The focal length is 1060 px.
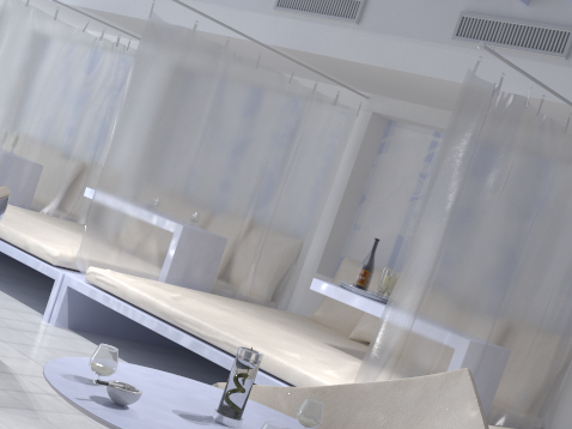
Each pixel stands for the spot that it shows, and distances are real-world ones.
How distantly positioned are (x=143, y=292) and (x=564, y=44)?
2494 mm

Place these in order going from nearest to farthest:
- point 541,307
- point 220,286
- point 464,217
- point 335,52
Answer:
point 464,217 < point 541,307 < point 335,52 < point 220,286

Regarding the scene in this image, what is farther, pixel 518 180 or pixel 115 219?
pixel 115 219

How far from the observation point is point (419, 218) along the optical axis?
181 inches

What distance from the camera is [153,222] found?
251 inches

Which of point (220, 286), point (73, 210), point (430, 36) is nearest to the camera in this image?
point (430, 36)

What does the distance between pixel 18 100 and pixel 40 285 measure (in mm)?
1572

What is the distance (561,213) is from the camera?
5.35 m

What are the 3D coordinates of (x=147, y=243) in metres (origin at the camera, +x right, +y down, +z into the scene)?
(-0.84, 0.18, 6.42)

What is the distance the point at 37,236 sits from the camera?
650 cm

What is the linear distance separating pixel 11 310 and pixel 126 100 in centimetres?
137

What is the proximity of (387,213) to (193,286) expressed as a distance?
152cm

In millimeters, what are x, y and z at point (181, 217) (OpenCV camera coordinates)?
(-649, 20, 6566)

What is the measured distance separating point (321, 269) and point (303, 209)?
47 cm

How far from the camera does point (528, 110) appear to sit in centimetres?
490

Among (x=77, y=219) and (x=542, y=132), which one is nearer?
(x=542, y=132)

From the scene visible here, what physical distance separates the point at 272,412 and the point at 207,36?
4.92 meters

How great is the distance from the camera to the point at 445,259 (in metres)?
4.74

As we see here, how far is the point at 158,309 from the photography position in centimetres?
547

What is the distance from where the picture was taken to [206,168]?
657 centimetres

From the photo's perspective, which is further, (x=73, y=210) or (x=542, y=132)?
(x=73, y=210)

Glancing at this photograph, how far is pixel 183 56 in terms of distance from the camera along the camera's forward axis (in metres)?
6.25

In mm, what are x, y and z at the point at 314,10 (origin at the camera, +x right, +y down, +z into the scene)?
(169, -1239, 6585)
